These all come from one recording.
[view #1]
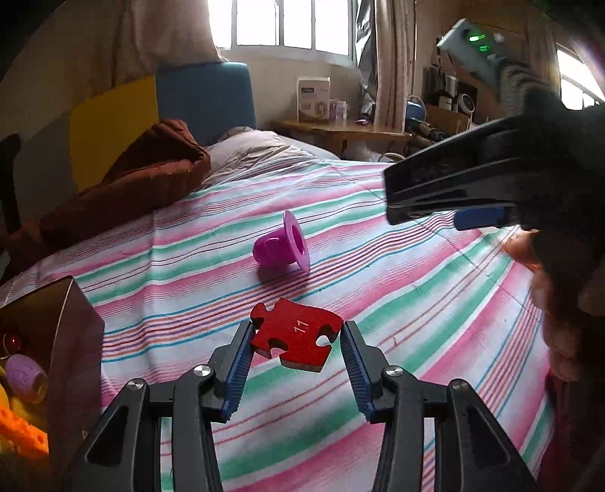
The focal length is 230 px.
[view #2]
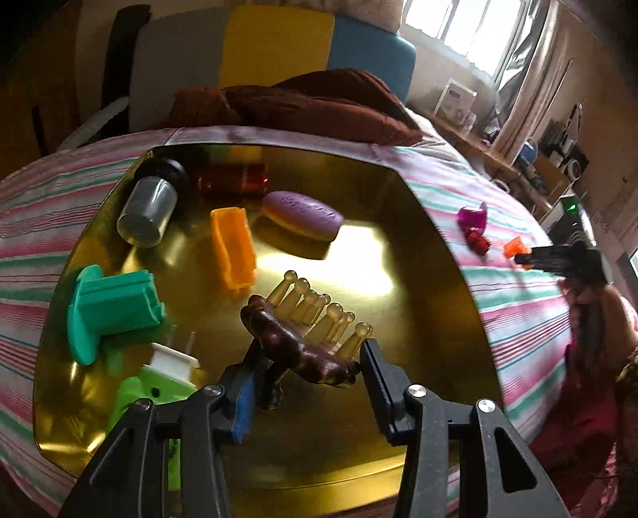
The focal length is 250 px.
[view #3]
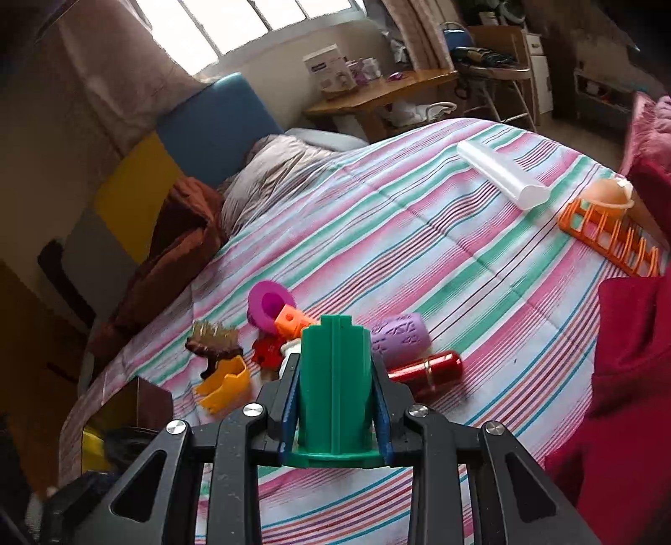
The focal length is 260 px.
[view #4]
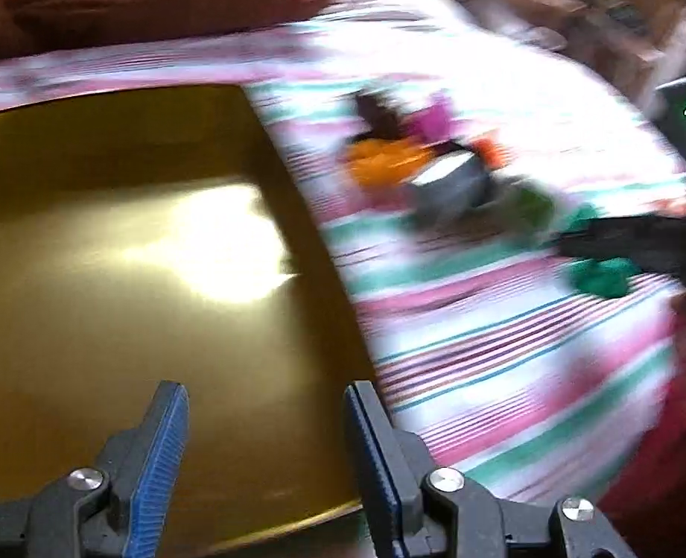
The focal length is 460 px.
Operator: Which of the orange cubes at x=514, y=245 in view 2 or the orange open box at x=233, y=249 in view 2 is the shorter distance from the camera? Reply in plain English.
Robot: The orange open box is nearer the lens.
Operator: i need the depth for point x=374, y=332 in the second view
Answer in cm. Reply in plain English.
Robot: That's 17.7 cm.
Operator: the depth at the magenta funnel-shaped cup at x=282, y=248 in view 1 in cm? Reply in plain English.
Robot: 19.1 cm, roughly.
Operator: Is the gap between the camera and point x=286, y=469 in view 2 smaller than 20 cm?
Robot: yes
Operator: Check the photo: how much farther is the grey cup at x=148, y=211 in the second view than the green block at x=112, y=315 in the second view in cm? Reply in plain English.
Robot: The grey cup at x=148, y=211 in the second view is farther by 3.7 cm.
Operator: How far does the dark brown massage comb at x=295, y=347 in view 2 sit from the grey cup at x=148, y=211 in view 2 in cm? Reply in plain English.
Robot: 14.4 cm or so.
